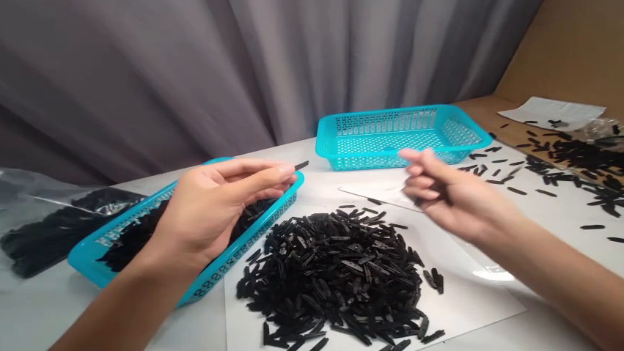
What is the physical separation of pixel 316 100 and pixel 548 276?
511mm

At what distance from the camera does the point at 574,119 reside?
0.43 metres

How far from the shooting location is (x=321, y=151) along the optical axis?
0.42 metres

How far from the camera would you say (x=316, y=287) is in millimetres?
219

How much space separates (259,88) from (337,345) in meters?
0.51

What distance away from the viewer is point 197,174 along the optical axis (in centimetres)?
18.8

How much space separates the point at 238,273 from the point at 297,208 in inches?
5.80

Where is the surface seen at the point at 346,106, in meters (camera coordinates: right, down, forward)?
(0.080, -0.202, 0.535)

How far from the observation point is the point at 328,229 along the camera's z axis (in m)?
0.30

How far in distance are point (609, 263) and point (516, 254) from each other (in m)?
0.16

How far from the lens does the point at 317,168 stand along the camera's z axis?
45.1 centimetres

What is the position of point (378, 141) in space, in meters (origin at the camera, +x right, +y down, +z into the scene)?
(0.145, -0.096, 0.504)

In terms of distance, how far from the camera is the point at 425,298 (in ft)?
0.72

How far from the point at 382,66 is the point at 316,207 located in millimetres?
386

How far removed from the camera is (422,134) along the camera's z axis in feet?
1.65

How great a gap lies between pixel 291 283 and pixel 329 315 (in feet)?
0.19

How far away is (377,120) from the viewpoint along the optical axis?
0.52 metres

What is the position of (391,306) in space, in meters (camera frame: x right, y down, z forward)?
(0.079, 0.172, 0.204)
